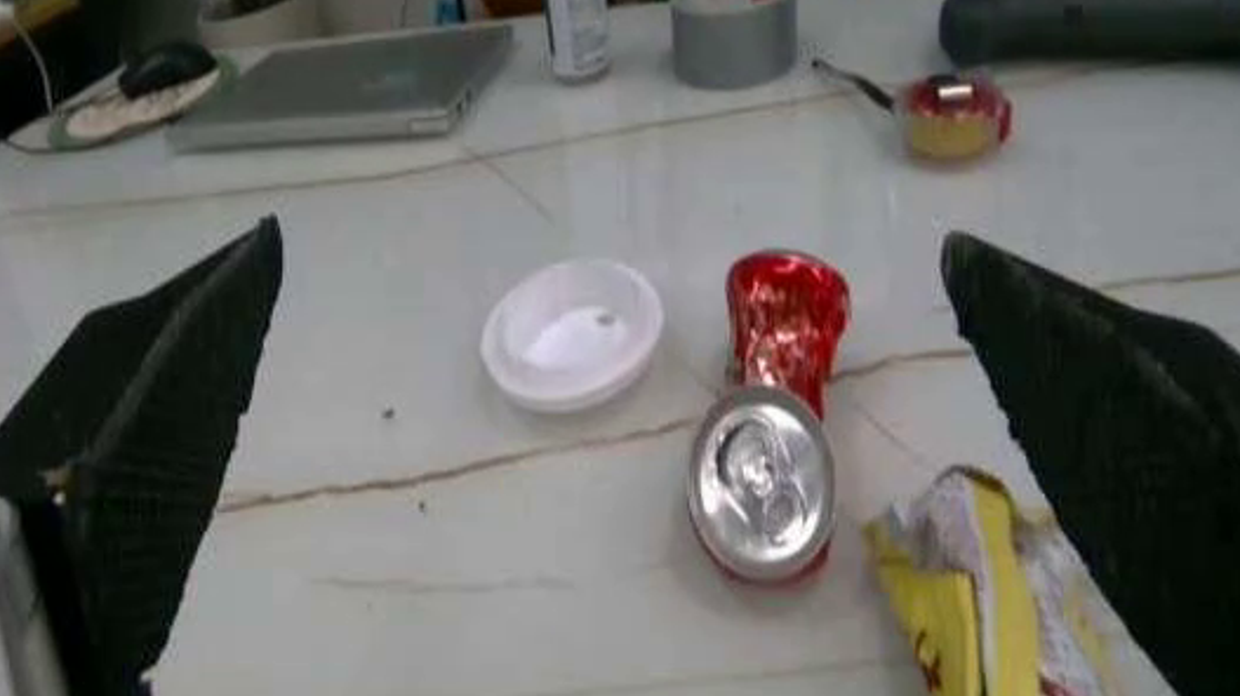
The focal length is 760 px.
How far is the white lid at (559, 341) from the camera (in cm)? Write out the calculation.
True size: about 9.1 cm
Opposite edges: (493, 375), (655, 294)
Size in pixels = sqrt((655 - 493)^2 + (375 - 294)^2) = 181 px
Distance = focal length * true size / size in pixels = 760 * 9.1 / 181 = 38.2 cm
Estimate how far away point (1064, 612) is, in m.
0.23
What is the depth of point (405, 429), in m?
0.39
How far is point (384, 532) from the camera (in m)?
0.34
